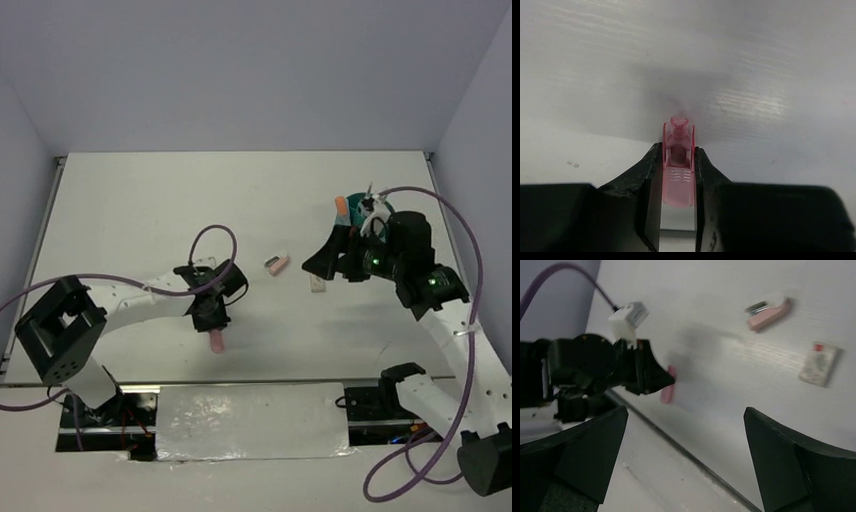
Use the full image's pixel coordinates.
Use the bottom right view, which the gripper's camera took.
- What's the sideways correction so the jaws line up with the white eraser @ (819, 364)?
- Right 172 millimeters
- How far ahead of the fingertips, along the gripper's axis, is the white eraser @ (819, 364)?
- About 113 millimeters
